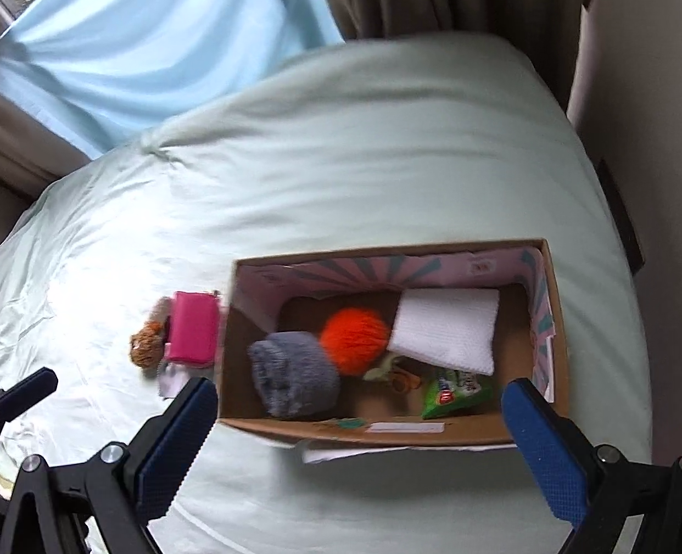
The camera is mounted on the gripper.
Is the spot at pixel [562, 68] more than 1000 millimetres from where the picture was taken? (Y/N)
N.

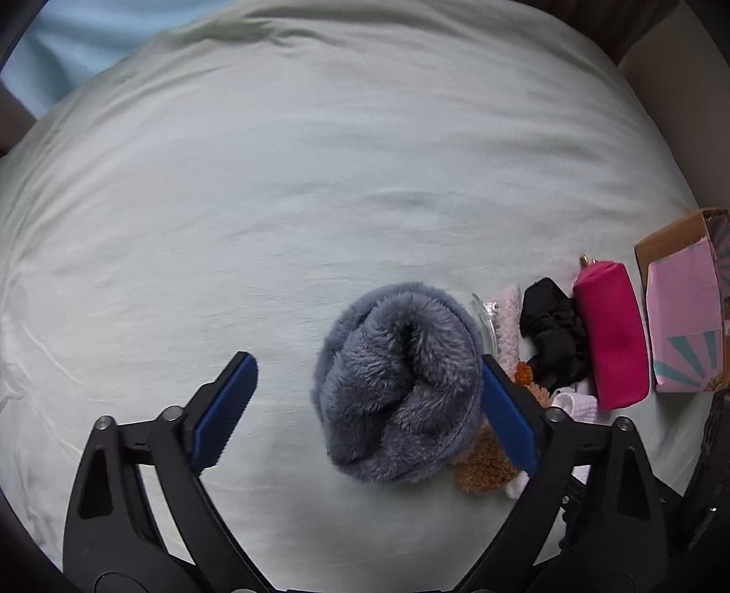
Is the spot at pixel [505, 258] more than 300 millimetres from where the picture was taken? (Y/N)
N.

